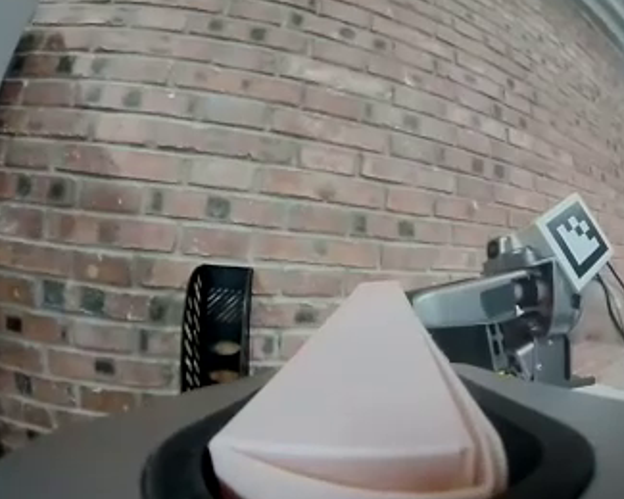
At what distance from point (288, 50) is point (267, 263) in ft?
1.36

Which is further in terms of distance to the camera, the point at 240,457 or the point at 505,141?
the point at 505,141

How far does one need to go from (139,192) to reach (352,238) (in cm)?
38.3

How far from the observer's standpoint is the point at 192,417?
0.08 meters

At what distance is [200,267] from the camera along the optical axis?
17.92 inches

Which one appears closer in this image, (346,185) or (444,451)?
(444,451)

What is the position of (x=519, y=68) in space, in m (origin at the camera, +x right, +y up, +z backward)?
(0.620, 0.559, -0.647)

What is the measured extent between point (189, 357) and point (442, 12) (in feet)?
3.15

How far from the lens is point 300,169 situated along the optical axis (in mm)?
516

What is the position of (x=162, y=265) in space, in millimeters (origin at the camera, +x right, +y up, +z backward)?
(-249, -29, -468)

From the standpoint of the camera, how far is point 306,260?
1.713 ft

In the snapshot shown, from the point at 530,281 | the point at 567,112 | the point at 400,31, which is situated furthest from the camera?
the point at 567,112

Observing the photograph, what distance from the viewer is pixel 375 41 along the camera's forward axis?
1.771 ft

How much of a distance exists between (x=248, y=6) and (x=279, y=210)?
0.43m

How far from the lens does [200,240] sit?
48.1 cm

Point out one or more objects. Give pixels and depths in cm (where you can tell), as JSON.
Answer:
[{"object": "folder", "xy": [358, 405]}, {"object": "file holder", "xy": [219, 325], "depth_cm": 48.6}]

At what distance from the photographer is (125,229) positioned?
45.3 centimetres

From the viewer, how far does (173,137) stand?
0.46 m
